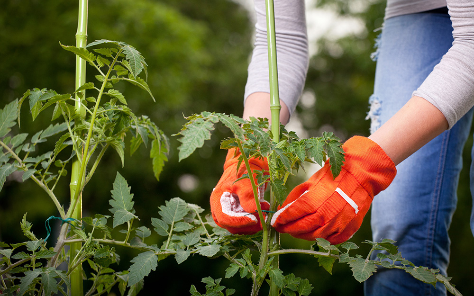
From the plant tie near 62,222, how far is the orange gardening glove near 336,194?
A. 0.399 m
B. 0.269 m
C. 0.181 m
A
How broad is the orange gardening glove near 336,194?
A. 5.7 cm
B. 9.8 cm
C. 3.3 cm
B
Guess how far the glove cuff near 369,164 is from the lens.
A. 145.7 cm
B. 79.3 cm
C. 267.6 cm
B
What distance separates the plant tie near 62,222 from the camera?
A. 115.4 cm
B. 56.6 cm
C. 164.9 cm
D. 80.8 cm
D
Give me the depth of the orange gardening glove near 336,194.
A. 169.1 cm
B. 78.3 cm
B
